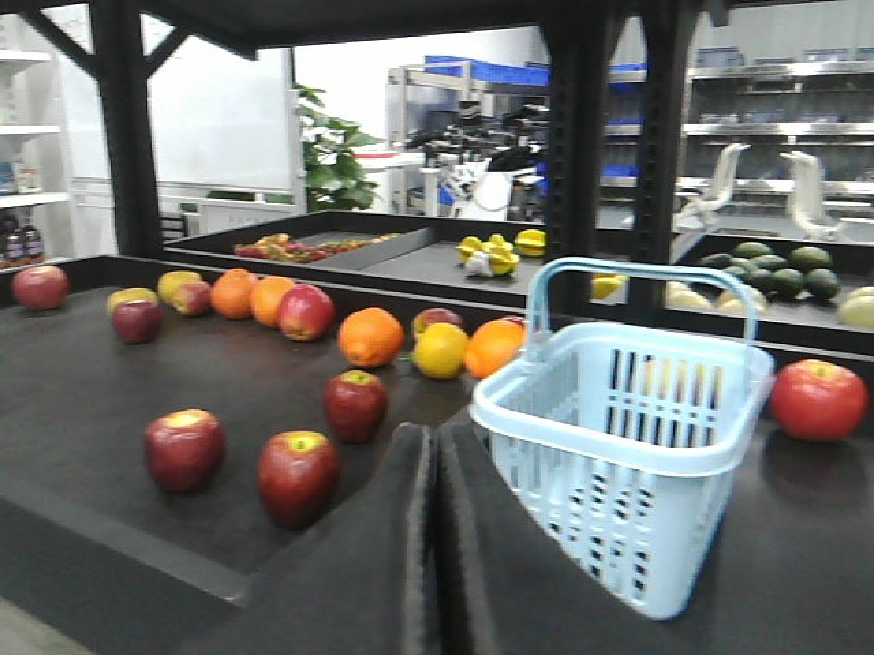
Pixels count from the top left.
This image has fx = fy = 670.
In order to align with the basket near (x=632, y=505), should the arm translate left or right?
=> Right.
how far till the fingertips are even with the basket near (x=632, y=505)
=> 30 cm.
you need to point at the basket near (x=632, y=505) - up or down in your camera picture?
=> Down.
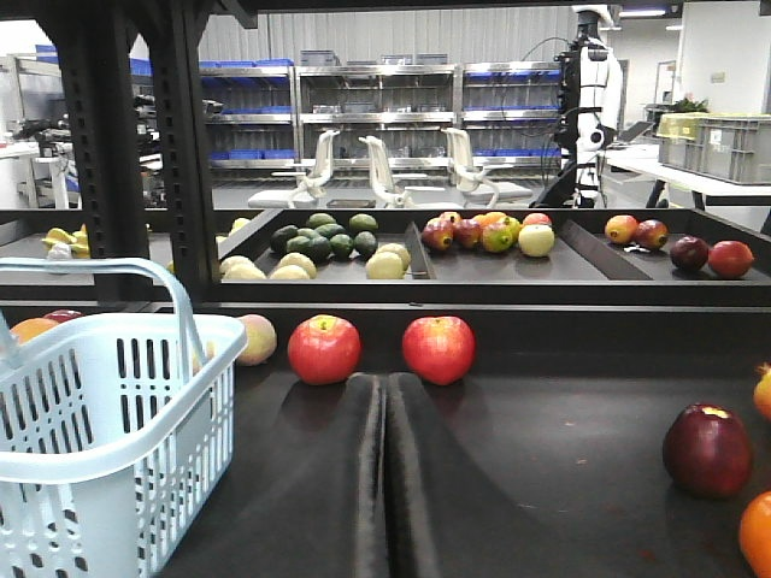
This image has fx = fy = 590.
In order to align with the basket handle near (x=135, y=265), should the arm translate left or right?
=> Left.
how far till the fingertips are even with the basket handle near (x=135, y=265)
=> 34 cm.
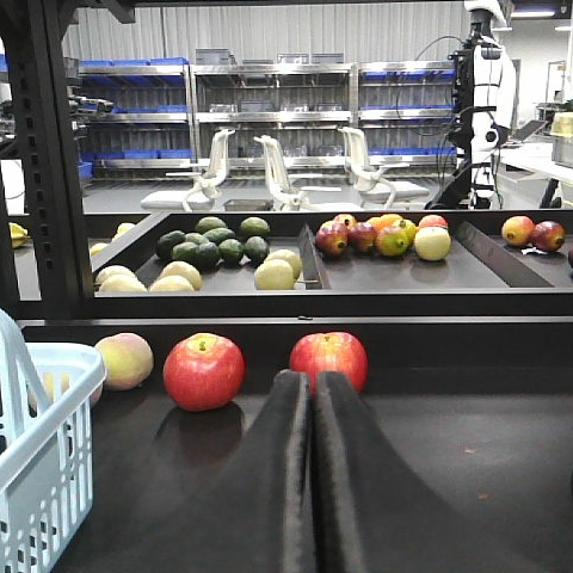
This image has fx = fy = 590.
In order to align with the basket near (x=11, y=470), should the arm translate left or right?
=> Left.
how far till the fingertips are even with the basket near (x=11, y=470)
=> 21 cm.
